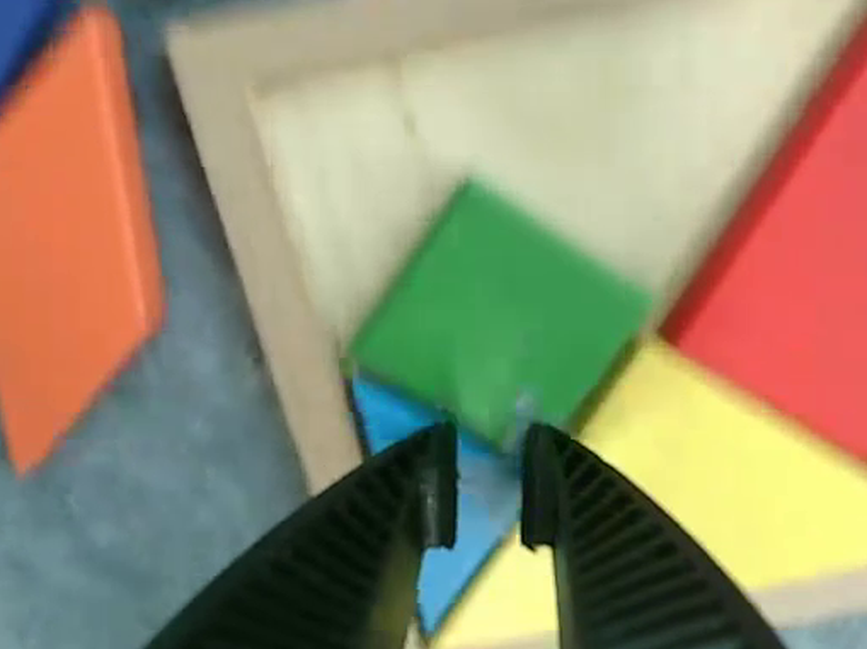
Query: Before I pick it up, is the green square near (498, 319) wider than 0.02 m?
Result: yes
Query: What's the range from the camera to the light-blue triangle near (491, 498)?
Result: The distance from the camera to the light-blue triangle near (491, 498) is 12.7 cm.
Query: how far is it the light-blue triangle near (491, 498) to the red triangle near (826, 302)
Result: The red triangle near (826, 302) lies at a distance from the light-blue triangle near (491, 498) of about 6.2 cm.
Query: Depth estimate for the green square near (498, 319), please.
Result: The green square near (498, 319) sits 12.0 cm from the camera.
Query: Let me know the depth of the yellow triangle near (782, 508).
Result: The z-distance from the camera to the yellow triangle near (782, 508) is 12.9 cm.
